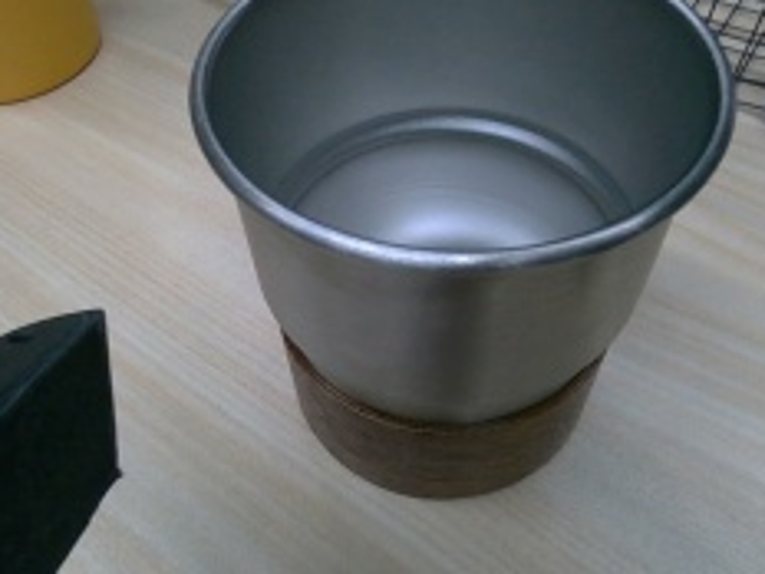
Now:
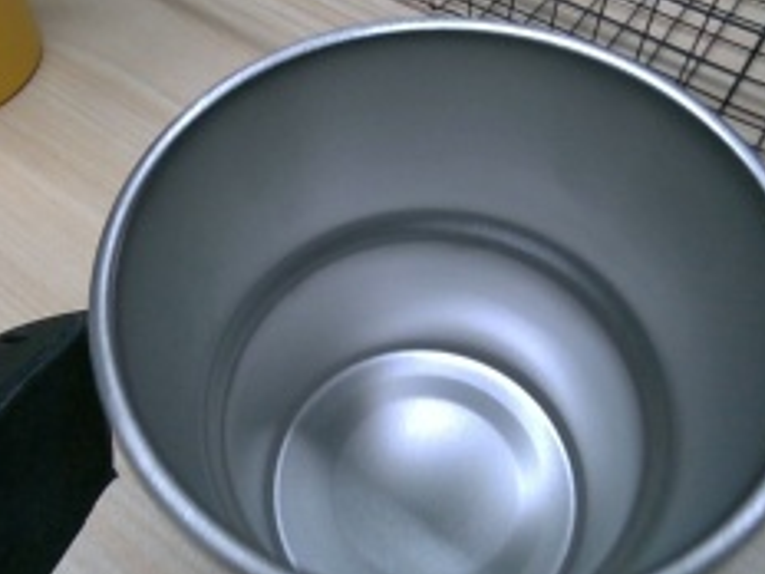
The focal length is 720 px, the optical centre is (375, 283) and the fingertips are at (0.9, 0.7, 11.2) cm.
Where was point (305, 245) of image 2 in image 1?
[338, 125]
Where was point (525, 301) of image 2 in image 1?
[521, 176]
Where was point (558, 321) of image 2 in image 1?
[549, 190]
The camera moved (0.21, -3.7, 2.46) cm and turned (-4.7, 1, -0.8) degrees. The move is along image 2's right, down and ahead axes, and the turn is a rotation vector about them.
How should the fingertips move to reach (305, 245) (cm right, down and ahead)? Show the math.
Same point in image 1: (338, 125)
Lens distortion: small
With the camera's turn undone = (338, 125) rotated by (4.7, -1, 0.8) degrees = (327, 61)
Parallax in y = 61 − 245 = -184 px
Pixels from centre = 61 − 283 = -222 px
Depth = (focal length × move down − pixels from centre × move ahead) ÷ parallax = (720 × (-3.7) − (-222) × 2.46) ÷ (-184) = (-2664 − (-546.12)) ÷ (-184) = -2117.88 ÷ (-184) = 11.5 cm
Right of the camera = (x − centre x) × depth ÷ focal length = (305 − 375) × 11.5 ÷ 720 = -1.1 cm
Down from the camera = (y − centre y) × depth ÷ focal length = (245 − 283) × 11.5 ÷ 720 = -0.6 cm
From the fingertips = (right, down, depth) − fingertips = (-1.1, -0.6, 11.5) − (0.9, 0.7, 11.2) = (-2.0, -1.3, 0.3) cm
Would the fingertips close on that exact spot? maybe
